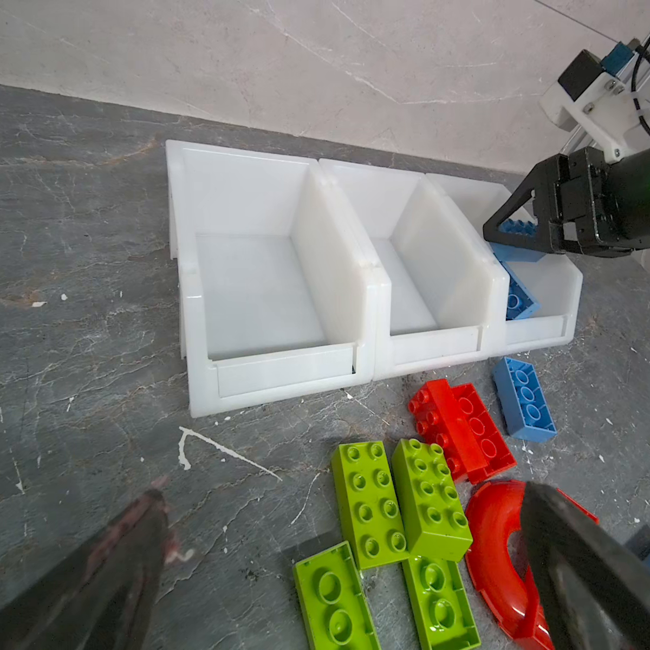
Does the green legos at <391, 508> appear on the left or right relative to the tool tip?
Right.

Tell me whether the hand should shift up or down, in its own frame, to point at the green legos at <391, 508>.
Down.

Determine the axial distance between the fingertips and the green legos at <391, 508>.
Roughly 83 mm.

